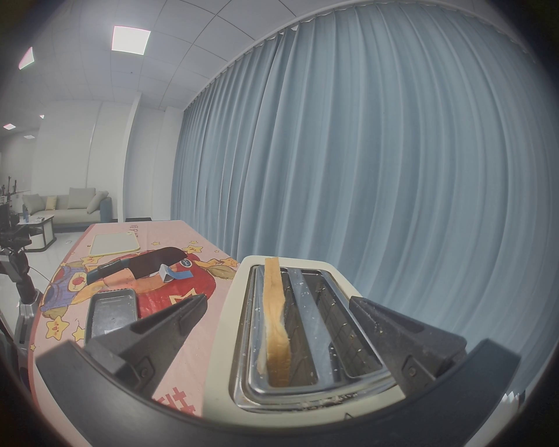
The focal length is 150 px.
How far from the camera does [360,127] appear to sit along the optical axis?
0.623m

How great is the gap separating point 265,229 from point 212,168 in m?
1.127

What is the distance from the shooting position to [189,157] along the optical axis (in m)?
2.207

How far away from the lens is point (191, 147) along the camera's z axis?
2.182 m

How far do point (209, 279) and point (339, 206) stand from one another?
663 millimetres

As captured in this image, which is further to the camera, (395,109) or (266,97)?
(266,97)

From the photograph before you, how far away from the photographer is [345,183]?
2.342ft

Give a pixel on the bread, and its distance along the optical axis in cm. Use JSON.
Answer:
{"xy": [275, 323], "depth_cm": 6.4}

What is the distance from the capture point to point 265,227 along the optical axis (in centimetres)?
108.3

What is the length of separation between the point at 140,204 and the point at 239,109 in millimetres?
3316

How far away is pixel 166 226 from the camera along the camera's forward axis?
28.42 inches

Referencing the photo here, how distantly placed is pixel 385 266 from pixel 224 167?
1.542 metres

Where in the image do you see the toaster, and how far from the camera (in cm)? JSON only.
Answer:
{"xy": [232, 349], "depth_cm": 6.7}

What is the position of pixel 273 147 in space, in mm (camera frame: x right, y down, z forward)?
(-41, -524, 985)

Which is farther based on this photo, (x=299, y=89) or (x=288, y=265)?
(x=299, y=89)

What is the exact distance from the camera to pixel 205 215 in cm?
178.7

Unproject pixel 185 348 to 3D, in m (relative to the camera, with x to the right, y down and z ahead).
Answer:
(-0.145, 0.193, 0.167)

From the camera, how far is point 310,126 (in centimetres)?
81.6

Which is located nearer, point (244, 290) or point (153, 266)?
point (244, 290)
